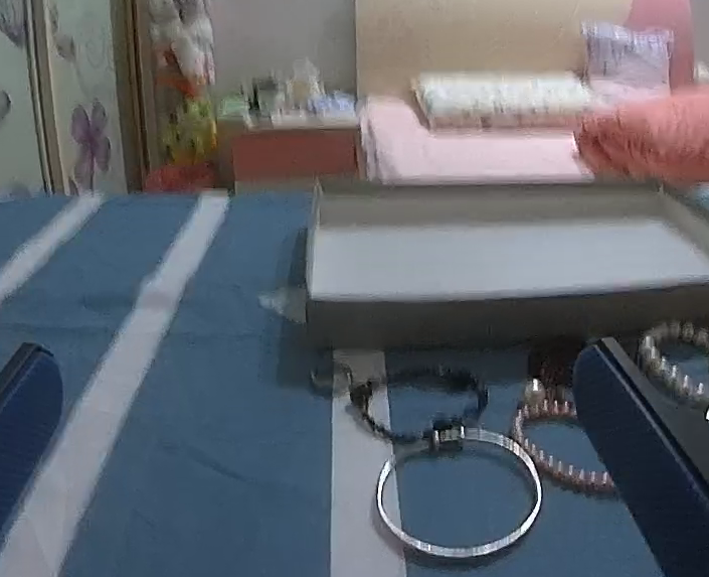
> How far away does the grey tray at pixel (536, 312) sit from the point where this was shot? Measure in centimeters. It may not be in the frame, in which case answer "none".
34.0 centimeters
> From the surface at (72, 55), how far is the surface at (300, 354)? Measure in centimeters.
170.6 centimeters
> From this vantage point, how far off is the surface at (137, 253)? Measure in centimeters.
46.4 centimeters
